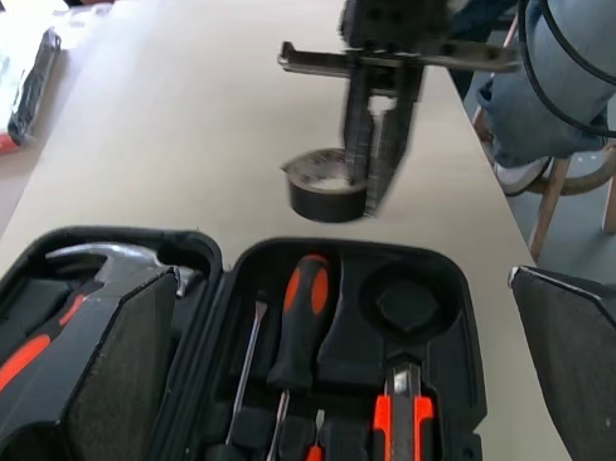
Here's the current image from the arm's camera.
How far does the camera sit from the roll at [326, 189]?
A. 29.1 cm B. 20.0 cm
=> A. 29.1 cm
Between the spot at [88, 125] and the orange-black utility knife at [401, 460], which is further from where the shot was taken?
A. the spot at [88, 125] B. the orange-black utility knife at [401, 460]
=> A. the spot at [88, 125]
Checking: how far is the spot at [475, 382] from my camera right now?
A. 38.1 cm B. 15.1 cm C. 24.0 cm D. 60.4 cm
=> C. 24.0 cm
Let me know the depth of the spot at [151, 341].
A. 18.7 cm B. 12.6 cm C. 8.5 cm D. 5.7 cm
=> C. 8.5 cm
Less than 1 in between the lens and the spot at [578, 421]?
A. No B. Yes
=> A. No
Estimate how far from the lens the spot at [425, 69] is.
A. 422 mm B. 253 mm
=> B. 253 mm
